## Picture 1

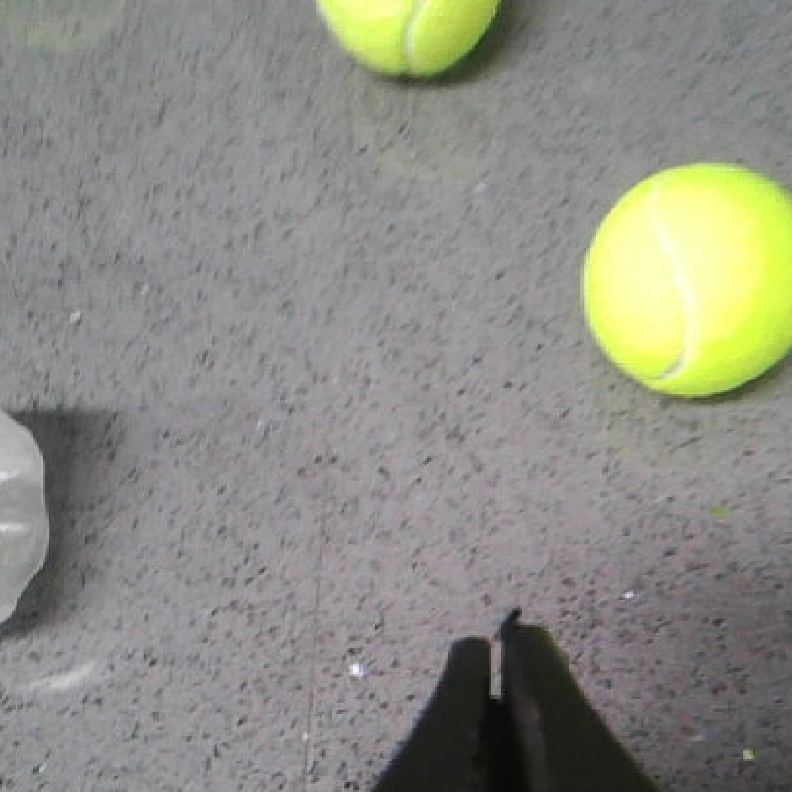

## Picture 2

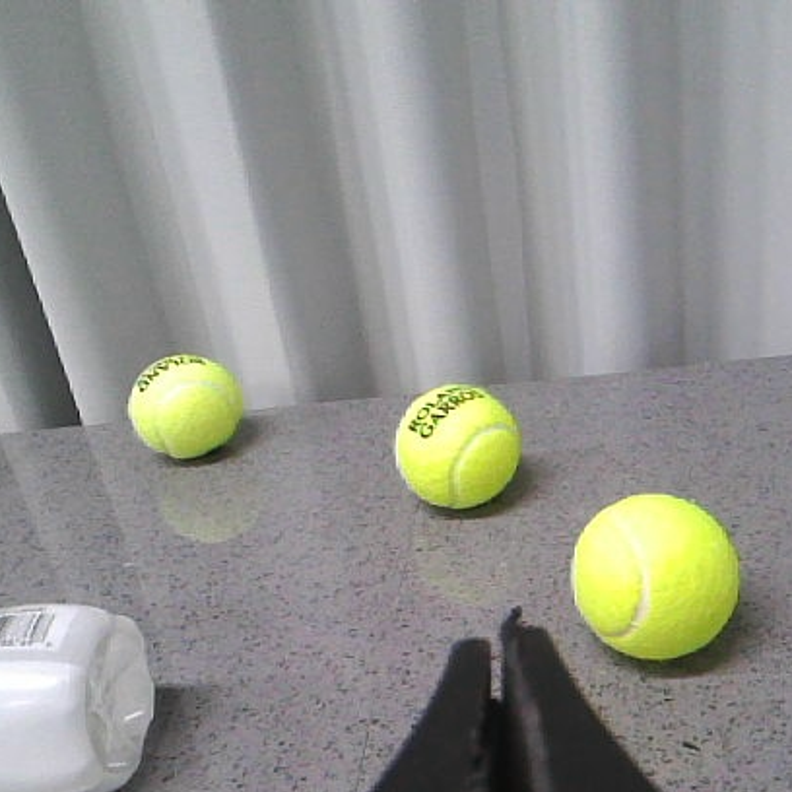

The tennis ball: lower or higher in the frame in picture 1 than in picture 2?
Higher
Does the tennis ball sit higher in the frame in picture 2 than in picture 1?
No
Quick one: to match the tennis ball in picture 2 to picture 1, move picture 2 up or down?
Up
